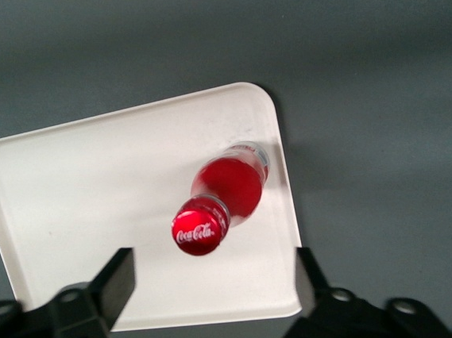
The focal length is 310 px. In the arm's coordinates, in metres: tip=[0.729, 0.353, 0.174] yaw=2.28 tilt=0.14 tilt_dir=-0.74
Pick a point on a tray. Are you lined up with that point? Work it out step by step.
Tray: pixel (73, 191)
Where the gripper would land: (214, 249)
Offset right in the picture ≈ -0.206 m
Offset up in the picture ≈ -0.021 m, ignoring height (the point only appears above the landing spot because of the viewpoint)
Picture right, in the arm's axes = (cos(yaw), sin(yaw)) = (cos(2.28), sin(2.28)) = (-0.651, 0.759)
Picture up, in the arm's axes = (-sin(yaw), cos(yaw)) = (-0.759, -0.651)
Move = offset right × picture right + offset up × picture up = -0.206 × (-0.651, 0.759) + (-0.021) × (-0.759, -0.651) = (0.150, -0.143) m
New position = tip + move = (0.729, 0.353) + (0.150, -0.143) = (0.879, 0.210) m
Distance to move = √(0.150² + (-0.143)²) = 0.207 m
Lined up (within 0.02 m)? 0.207 ≥ 0.02, so no
